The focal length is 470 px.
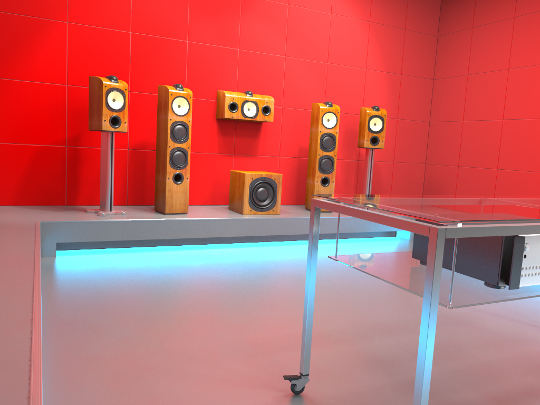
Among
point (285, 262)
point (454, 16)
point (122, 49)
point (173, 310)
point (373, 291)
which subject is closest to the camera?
point (173, 310)

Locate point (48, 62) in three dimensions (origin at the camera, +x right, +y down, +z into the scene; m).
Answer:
(-1.78, -1.13, 3.76)

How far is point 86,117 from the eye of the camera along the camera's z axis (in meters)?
3.94

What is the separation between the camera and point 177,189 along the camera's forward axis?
3802mm

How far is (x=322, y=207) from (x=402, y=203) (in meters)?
0.24

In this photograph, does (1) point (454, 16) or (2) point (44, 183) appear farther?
(1) point (454, 16)

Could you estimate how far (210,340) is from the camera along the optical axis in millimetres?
1999

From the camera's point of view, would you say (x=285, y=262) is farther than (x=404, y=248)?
No

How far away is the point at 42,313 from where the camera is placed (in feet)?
7.21

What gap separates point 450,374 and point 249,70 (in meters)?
3.45

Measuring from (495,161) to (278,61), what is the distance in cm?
244

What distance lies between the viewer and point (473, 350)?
2.05 m

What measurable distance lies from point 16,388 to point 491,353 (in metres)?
1.84

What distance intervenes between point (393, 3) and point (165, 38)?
8.55 ft

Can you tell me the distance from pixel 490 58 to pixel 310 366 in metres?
4.28

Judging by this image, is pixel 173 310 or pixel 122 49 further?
pixel 122 49

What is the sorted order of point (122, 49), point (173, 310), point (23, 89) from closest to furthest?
point (173, 310)
point (23, 89)
point (122, 49)

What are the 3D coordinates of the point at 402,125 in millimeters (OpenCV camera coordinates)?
(1542, -898, 5438)

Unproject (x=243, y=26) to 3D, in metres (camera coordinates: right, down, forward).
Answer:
(-0.25, -1.68, 4.44)

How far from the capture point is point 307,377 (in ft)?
5.22

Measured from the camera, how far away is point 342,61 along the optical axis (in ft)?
16.3

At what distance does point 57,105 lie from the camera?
3.83m

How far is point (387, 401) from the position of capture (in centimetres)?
159
